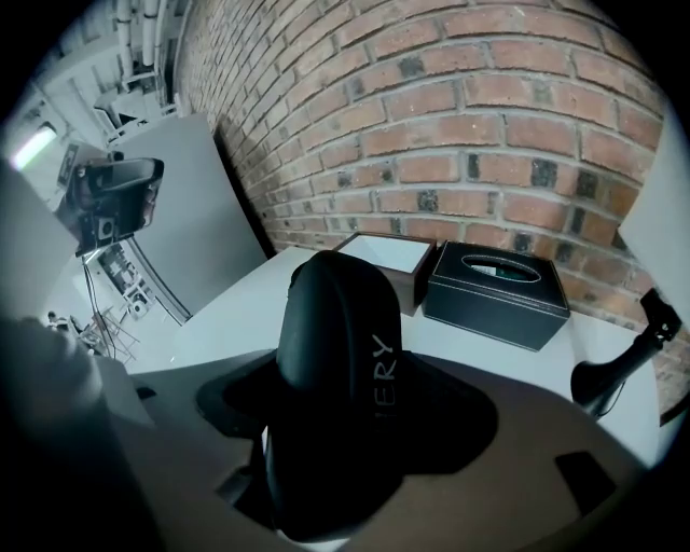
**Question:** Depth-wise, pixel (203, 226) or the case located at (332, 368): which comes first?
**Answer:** The case located at (332, 368) is closer.

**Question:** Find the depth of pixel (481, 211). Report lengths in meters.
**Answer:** Somewhere near 0.217m.

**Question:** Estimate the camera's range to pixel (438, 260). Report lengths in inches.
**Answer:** It's 9.5in away.

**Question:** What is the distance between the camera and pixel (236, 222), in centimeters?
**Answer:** About 69.1cm from the camera.

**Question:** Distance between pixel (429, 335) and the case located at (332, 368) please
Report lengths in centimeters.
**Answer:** Close to 21.9cm.

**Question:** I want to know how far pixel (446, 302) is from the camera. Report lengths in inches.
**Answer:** Roughly 8.5in from the viewpoint.

